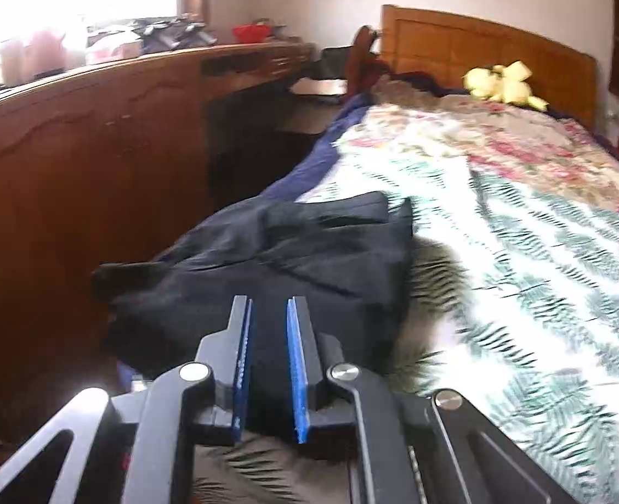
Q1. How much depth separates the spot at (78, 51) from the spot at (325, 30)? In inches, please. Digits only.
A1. 43.2

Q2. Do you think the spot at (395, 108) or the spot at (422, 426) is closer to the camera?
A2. spot at (422, 426)

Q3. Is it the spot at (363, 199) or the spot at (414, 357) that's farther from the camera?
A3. spot at (363, 199)

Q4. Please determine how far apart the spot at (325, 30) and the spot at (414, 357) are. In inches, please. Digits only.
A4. 83.8

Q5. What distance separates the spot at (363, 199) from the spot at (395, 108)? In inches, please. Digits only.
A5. 39.7

